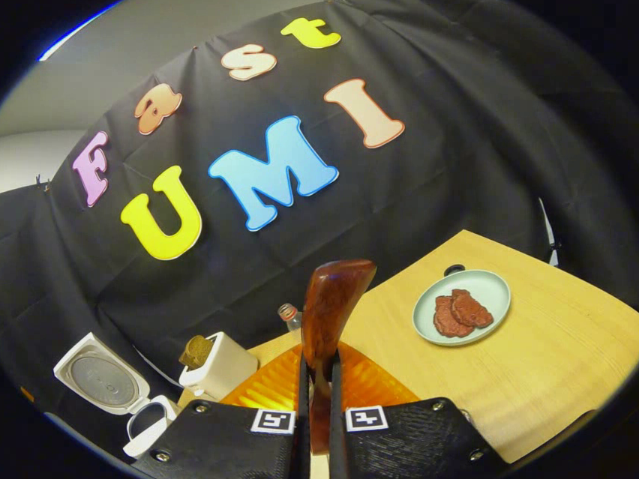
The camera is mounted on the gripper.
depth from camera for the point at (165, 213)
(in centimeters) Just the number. 77.2
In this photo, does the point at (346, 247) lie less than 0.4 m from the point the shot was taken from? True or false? False
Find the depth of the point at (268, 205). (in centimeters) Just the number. 78.6
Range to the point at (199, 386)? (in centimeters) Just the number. 40.0
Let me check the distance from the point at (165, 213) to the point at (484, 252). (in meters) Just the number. 1.042
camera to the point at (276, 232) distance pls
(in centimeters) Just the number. 80.4
